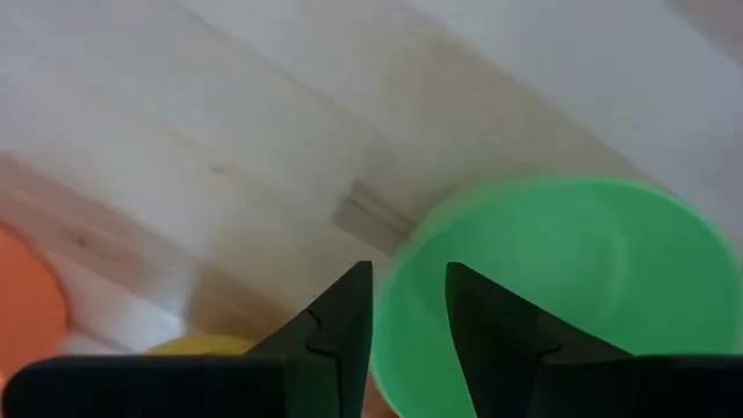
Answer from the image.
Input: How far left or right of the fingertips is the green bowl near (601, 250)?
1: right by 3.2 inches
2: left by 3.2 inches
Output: 1
